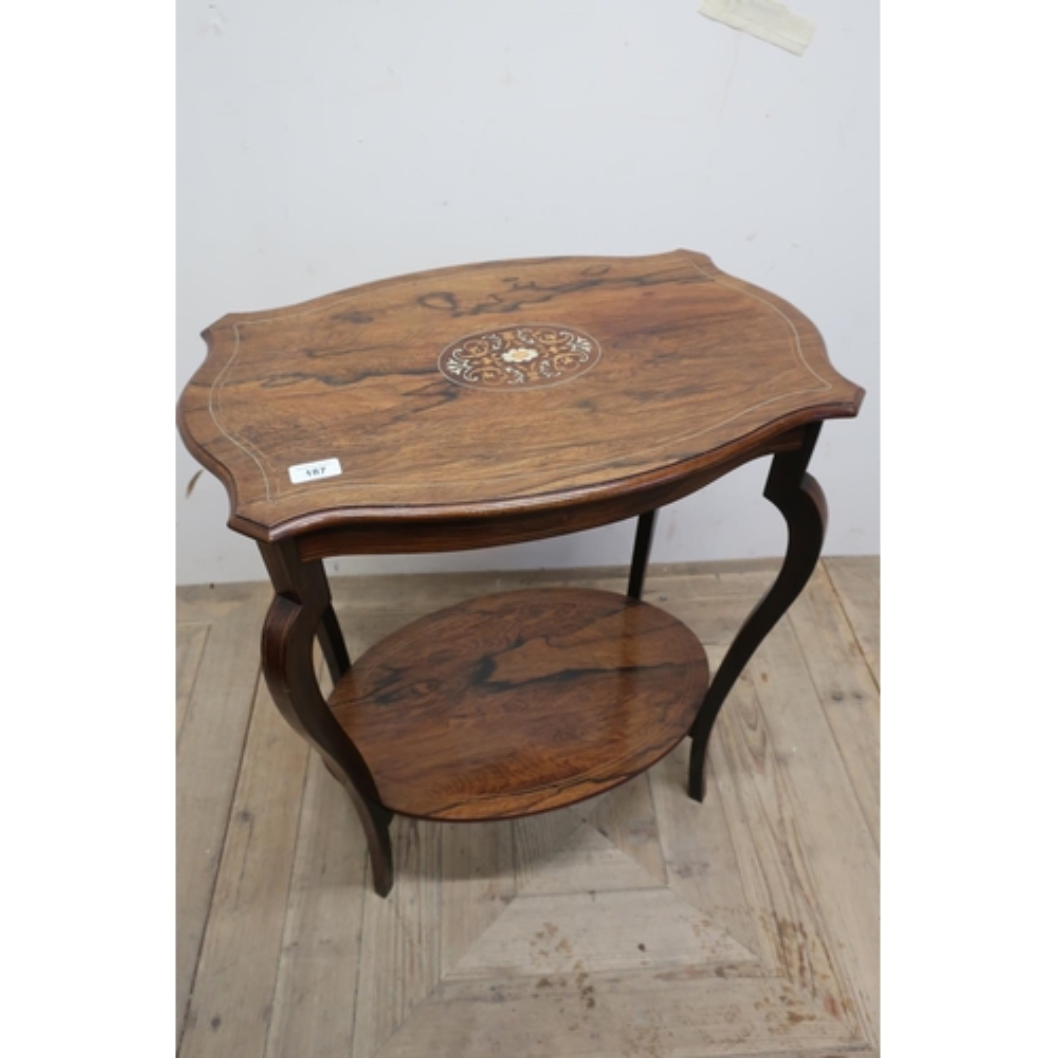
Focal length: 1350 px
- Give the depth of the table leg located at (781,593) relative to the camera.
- approximately 1.48 m
